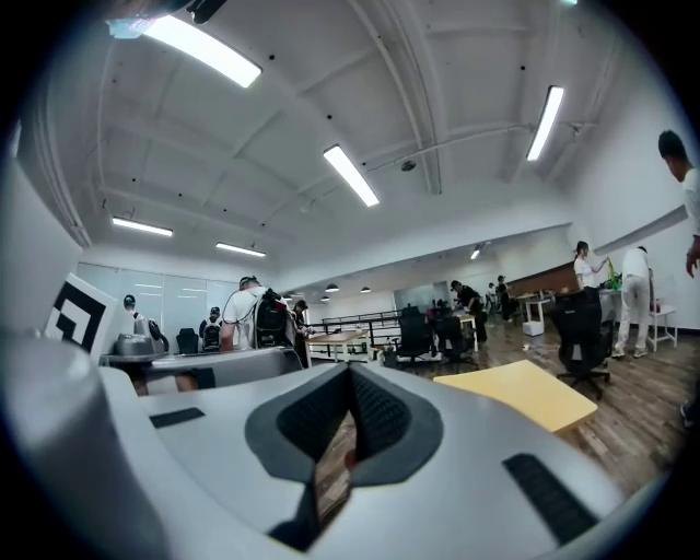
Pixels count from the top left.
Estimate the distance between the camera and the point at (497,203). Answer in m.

2.58 meters.

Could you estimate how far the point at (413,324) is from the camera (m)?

3.00 meters.

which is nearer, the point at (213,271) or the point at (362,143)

The point at (362,143).

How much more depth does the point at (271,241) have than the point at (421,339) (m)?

2.10 meters.

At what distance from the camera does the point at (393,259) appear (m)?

3.59 meters.

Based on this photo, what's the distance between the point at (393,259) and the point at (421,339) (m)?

1.78 meters.

